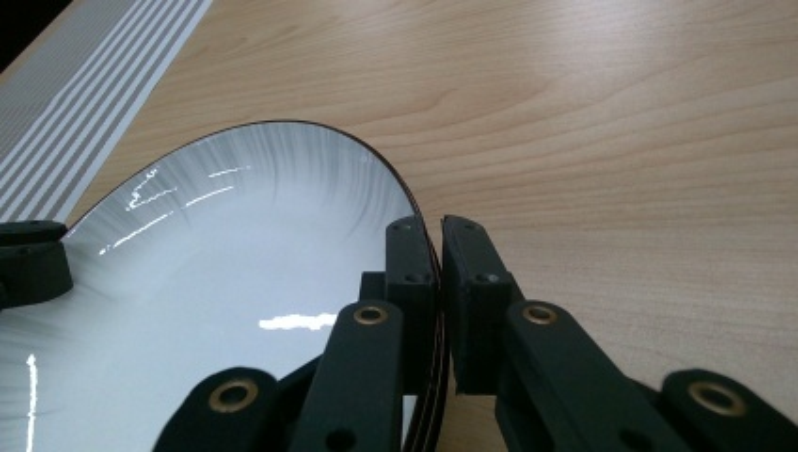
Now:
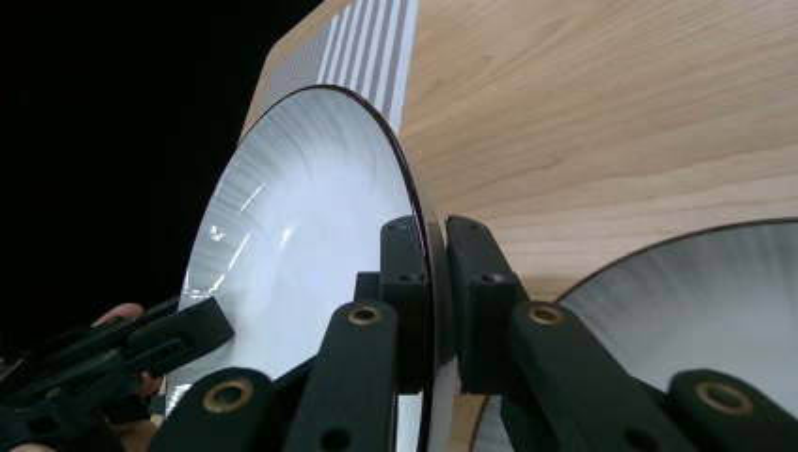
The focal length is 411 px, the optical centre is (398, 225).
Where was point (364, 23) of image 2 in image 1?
out of view
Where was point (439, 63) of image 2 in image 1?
[213, 34]
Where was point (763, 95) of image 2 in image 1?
[359, 95]
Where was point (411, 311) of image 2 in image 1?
on the gripper
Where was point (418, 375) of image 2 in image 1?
on the gripper
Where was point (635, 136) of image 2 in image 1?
[294, 108]
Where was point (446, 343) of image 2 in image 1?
on the gripper
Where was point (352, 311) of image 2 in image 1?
on the gripper
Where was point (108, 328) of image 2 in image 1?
out of view
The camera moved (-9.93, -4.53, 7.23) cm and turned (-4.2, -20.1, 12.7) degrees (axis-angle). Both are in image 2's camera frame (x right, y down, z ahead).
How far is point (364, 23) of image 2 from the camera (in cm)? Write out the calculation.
In image 1: out of view, so can't triangulate
Depth by eye ≈ 42.9 cm
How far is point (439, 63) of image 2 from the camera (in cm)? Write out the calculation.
In image 1: (213, 34)
Lens distortion: small
Without the rotation = (213, 34) rotated by (4.2, 20.1, -12.7) degrees = (327, 46)
Shift in x = 327 - 439 = -112 px
Pixels from centre = 327 - 398 = -71 px
Depth = (focal length * move right - pixels from centre * move ahead) / shift = (411 * (-9.93) - (-71) * 7.23) / (-112) = (-4081.23 - (-513.33)) / (-112) = -3567.9 / (-112) = 31.9 cm
